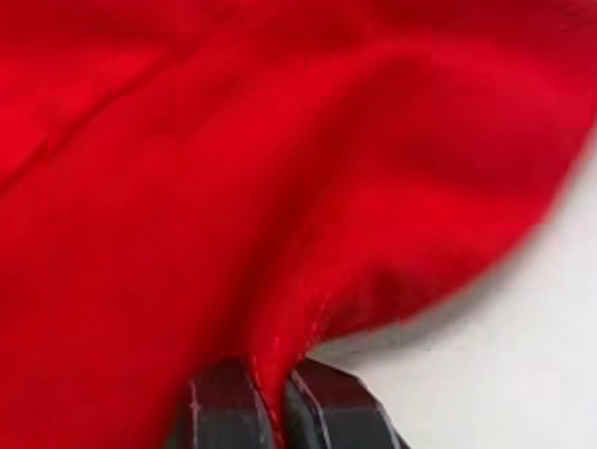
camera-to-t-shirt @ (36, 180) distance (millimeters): 113
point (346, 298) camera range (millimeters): 99
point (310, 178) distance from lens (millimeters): 109
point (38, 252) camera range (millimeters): 107
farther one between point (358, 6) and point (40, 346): point (358, 6)
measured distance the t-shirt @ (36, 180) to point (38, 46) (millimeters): 27
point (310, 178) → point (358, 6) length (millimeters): 34
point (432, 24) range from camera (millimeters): 127
